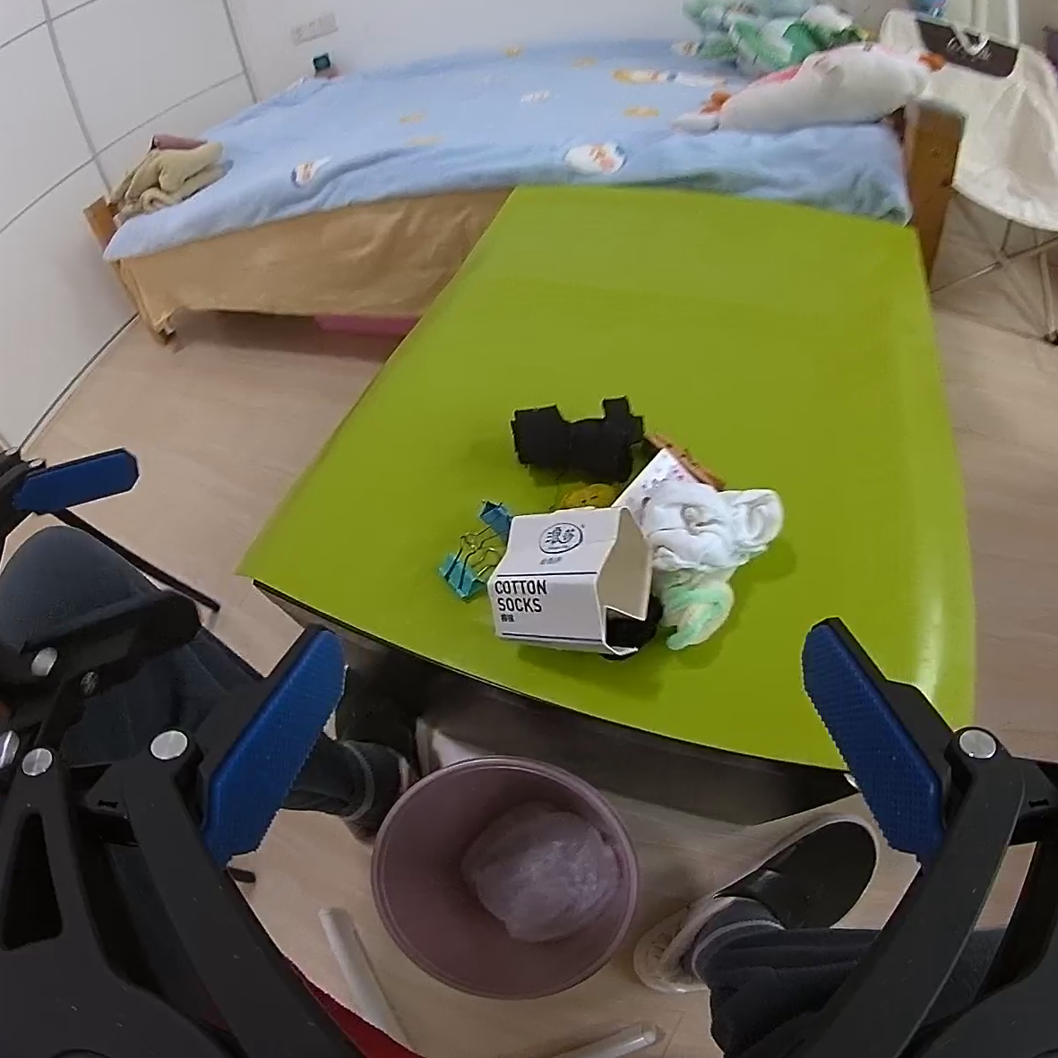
For a 15 centimeters opening, is the white carton narrow enough?
Yep
please estimate depth for the white carton
Give it in cm.
It's roughly 22.5 centimeters from the lens.
